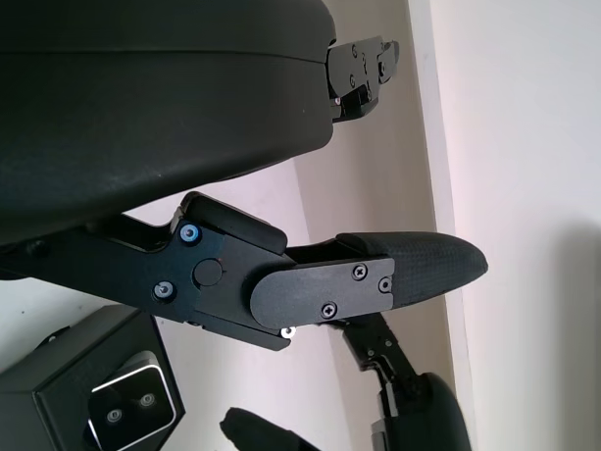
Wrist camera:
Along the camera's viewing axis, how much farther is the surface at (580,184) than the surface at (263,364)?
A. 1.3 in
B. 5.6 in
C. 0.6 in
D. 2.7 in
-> B. 5.6 in
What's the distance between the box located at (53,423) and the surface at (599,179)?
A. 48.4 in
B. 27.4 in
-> B. 27.4 in
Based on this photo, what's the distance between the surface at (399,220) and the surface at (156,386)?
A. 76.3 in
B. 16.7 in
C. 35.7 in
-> B. 16.7 in
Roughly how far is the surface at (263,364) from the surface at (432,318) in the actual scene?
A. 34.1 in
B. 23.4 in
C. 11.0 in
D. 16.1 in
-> C. 11.0 in
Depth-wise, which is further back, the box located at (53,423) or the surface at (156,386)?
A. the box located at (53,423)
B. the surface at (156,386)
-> B. the surface at (156,386)
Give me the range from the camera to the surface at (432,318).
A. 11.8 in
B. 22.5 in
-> B. 22.5 in
